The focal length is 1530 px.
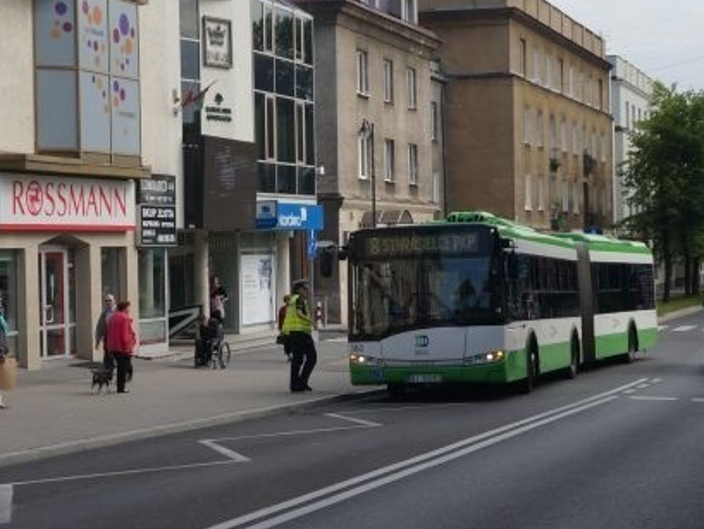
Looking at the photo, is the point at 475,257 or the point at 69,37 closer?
the point at 475,257

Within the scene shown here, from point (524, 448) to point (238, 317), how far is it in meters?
26.1

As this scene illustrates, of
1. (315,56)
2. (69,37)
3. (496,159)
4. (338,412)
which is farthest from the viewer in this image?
(496,159)

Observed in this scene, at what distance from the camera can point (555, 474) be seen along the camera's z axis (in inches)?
554

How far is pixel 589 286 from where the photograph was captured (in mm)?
31494

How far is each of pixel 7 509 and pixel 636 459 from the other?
249 inches

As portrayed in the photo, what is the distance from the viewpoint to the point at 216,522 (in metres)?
11.2

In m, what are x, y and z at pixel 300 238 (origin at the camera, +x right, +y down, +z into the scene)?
(-1.57, -0.79, 46.69)

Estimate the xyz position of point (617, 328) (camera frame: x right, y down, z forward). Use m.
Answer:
(5.83, 1.40, 34.37)

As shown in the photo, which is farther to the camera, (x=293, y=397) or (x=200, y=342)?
(x=200, y=342)

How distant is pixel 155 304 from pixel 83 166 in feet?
20.3

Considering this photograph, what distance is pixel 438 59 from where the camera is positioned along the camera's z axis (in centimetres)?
6743

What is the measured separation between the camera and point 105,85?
3135cm

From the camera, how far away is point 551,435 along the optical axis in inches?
711

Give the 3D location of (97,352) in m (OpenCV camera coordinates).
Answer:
(-5.37, 1.86, 32.14)

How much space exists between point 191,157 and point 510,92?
33410 millimetres

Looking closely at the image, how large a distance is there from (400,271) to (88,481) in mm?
10814

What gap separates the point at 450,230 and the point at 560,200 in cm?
5533

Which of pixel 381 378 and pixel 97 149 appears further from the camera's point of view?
pixel 97 149

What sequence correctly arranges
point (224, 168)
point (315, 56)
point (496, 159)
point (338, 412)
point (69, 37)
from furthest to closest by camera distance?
1. point (496, 159)
2. point (315, 56)
3. point (224, 168)
4. point (69, 37)
5. point (338, 412)

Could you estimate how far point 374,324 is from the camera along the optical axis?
80.6 ft

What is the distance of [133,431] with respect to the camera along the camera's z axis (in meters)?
18.8

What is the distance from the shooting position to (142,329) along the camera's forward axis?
115ft
